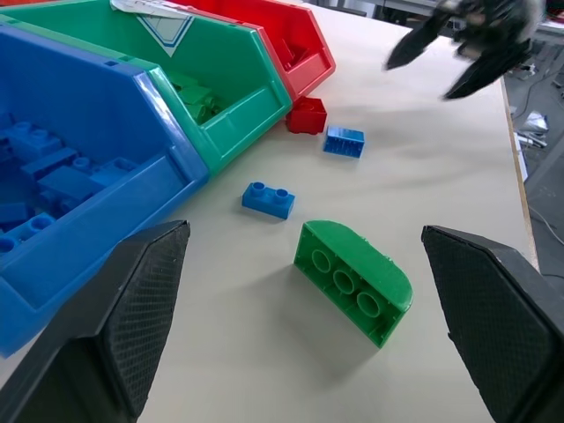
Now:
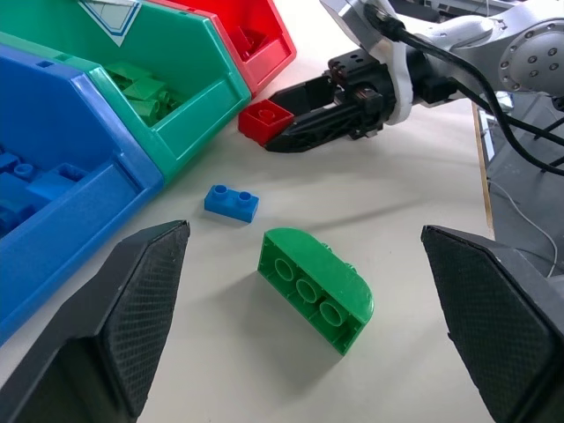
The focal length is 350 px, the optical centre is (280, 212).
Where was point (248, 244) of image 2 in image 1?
[285, 240]
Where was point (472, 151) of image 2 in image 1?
[511, 162]
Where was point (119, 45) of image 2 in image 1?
[170, 55]
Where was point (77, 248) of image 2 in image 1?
[130, 229]
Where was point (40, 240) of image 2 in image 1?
[100, 217]
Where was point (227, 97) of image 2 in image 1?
[270, 103]
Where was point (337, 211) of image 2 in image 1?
[373, 214]
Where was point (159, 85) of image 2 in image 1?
[205, 92]
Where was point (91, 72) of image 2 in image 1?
[151, 72]
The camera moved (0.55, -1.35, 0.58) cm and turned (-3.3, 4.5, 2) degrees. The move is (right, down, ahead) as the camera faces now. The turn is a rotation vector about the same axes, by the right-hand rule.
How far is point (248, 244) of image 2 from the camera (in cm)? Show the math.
Same point in image 1: (285, 240)
Lens distortion: small
With the camera's turn undone = (285, 240) rotated by (3.3, -4.5, -2) degrees = (258, 220)
Parallax in y = 220 − 244 = -24 px
Pixels from centre = 220 − 212 = 8 px
Depth = (focal length × move down − pixels from centre × move ahead) / parallax = (350 × (-1.35) − 8 × 0.58) / (-24) = (-472.5 − 4.64) / (-24) = -477.14 / (-24) = 19.9 cm
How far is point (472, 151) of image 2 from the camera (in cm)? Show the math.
Same point in image 1: (511, 162)
Lens distortion: small
With the camera's turn undone = (511, 162) rotated by (3.3, -4.5, -2) degrees = (473, 137)
Parallax in y = 137 − 151 = -14 px
Pixels from centre = 137 − 212 = -75 px
Depth = (focal length × move down − pixels from centre × move ahead) / parallax = (350 × (-1.35) − (-75) × 0.58) / (-14) = (-472.5 − (-43.5)) / (-14) = -429 / (-14) = 30.6 cm
